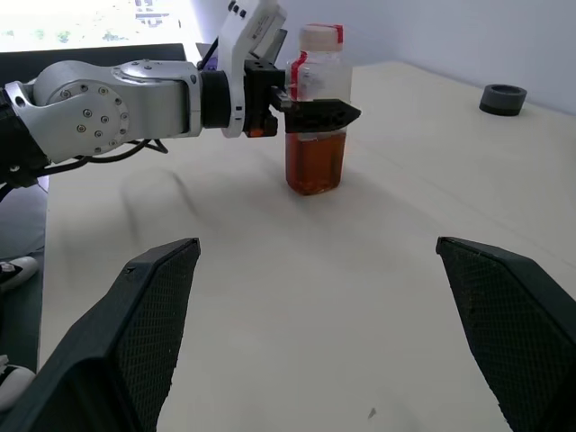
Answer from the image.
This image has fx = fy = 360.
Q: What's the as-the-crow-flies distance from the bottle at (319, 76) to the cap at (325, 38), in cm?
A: That's roughly 3.4 cm.
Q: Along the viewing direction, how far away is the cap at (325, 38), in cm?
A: About 32.6 cm from the camera.
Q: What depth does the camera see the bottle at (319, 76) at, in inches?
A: The bottle at (319, 76) sits about 13.1 in away.
